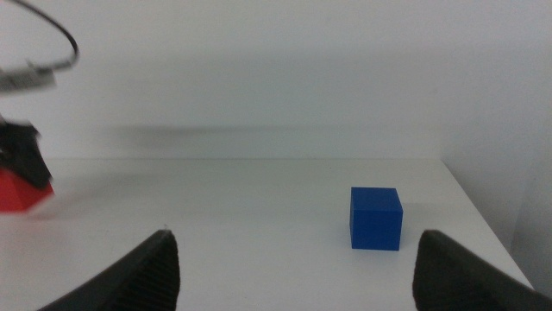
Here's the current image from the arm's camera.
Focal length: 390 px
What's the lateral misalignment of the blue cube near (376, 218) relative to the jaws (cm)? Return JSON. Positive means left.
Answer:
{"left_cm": -10}
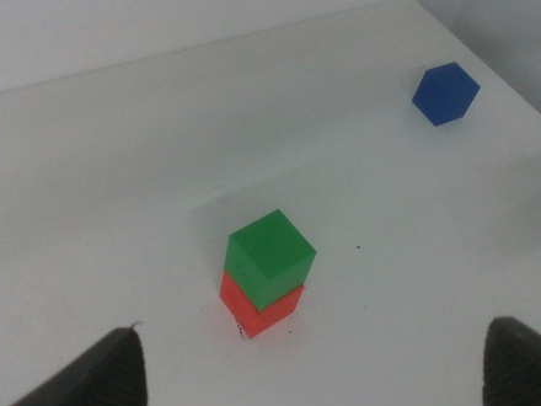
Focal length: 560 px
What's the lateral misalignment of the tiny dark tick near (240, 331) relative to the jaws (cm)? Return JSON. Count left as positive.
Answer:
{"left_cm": 5}
